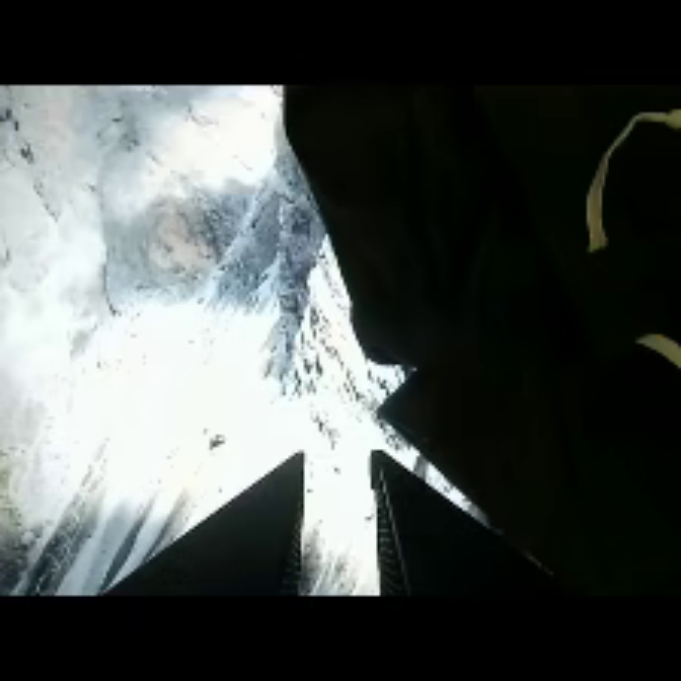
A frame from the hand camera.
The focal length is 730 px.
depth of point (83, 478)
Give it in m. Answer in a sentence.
Point (83, 478) sits about 0.531 metres away.
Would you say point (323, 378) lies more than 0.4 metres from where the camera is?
yes
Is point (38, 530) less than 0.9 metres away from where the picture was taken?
yes
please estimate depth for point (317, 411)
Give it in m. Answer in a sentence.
It's about 0.502 metres away.
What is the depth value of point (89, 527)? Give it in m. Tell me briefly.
0.528 metres, roughly.
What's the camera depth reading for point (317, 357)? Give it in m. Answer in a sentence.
The camera is 0.504 metres from point (317, 357).
